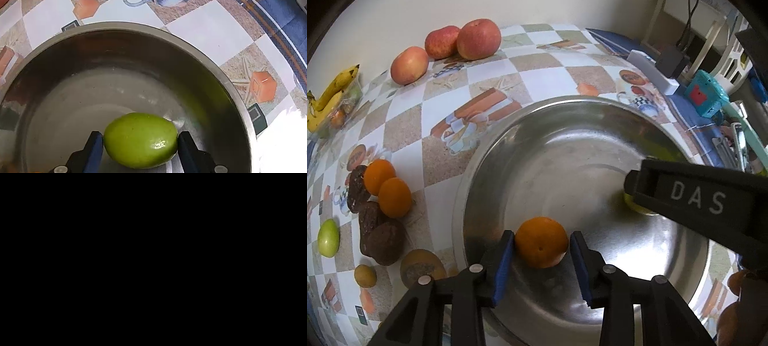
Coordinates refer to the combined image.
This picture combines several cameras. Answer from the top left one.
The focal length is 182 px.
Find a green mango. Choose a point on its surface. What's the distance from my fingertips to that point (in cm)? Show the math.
Where the fingertips would meet: at (140, 139), depth ≈ 12.9 cm
Green mango: at (141, 144), depth ≈ 10.5 cm
Ahead = object depth - fingertip depth = 10.5 - 12.9 = -2.4 cm
Right of the fingertips ≈ 0.0 cm
Down from the fingertips ≈ -0.4 cm
Straight-line distance = sqrt(ahead^2 + right^2 + down^2) = sqrt((-2.4)^2 + 0.0^2 + (-0.4)^2) = 2.4 cm
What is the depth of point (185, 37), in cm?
15.9
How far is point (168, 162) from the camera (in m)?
0.14
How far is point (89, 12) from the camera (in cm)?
17.7
